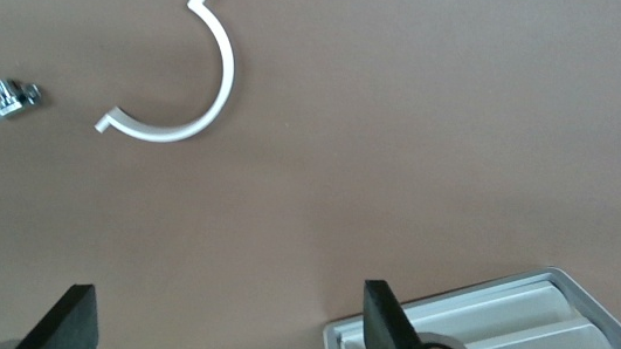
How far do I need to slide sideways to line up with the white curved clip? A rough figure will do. 149mm to the left.
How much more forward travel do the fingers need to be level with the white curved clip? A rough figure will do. Approximately 332mm.
